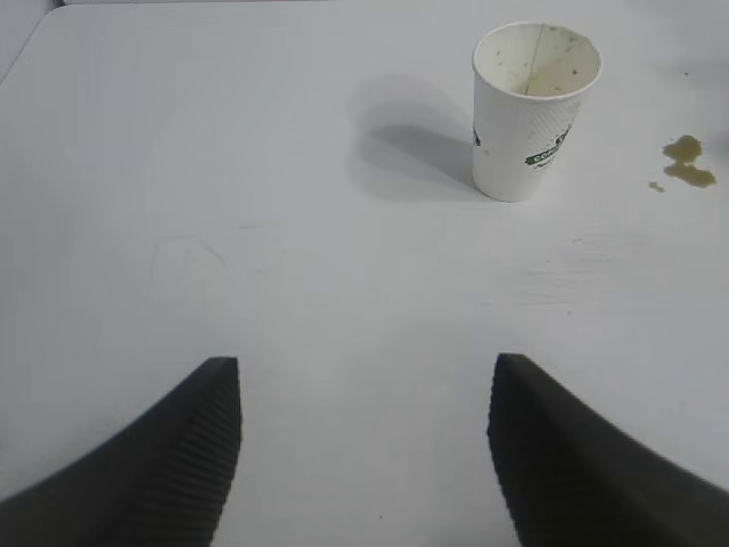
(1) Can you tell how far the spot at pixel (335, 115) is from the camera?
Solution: roughly 55.6cm
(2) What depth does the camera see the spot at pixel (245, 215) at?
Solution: roughly 48.3cm
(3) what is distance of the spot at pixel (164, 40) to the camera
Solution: roughly 63.2cm
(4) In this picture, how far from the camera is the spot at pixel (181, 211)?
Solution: roughly 48.6cm
